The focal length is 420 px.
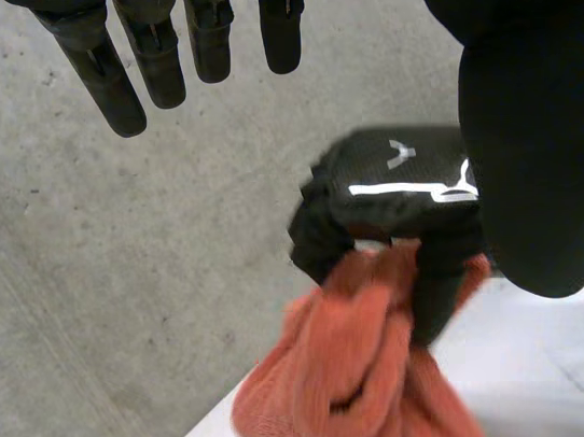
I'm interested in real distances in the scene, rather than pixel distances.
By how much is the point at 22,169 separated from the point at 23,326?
21.4 cm

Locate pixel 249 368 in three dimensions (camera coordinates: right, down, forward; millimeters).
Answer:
(-75, 267, 744)

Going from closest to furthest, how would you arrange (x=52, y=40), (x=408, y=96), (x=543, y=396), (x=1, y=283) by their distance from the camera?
(x=543, y=396), (x=1, y=283), (x=52, y=40), (x=408, y=96)

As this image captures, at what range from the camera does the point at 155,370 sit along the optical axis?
64.1 centimetres

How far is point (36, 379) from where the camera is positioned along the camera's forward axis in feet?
1.776

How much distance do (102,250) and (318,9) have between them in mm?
820

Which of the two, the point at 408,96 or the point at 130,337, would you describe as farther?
the point at 408,96

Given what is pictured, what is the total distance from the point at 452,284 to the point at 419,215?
0.146 ft

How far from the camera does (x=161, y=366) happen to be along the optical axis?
64.7cm

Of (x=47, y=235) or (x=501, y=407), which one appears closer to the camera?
(x=501, y=407)

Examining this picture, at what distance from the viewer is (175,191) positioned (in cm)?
72.7

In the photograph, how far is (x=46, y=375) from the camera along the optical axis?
1.805 feet

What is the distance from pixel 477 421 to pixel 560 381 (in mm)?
85

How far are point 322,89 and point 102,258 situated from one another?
65.5 cm

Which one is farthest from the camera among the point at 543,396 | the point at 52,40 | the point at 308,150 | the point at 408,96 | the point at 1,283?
the point at 408,96

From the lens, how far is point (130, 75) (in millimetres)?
718

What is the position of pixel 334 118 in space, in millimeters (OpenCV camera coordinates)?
(104, -243, 1040)

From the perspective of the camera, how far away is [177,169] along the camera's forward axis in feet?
2.425

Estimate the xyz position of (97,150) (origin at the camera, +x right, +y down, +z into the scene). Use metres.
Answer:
(-0.301, -0.106, 0.657)

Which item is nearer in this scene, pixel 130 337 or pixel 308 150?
pixel 130 337

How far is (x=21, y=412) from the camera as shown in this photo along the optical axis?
52.4cm

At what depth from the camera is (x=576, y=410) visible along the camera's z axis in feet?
1.149

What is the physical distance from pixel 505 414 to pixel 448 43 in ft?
4.796
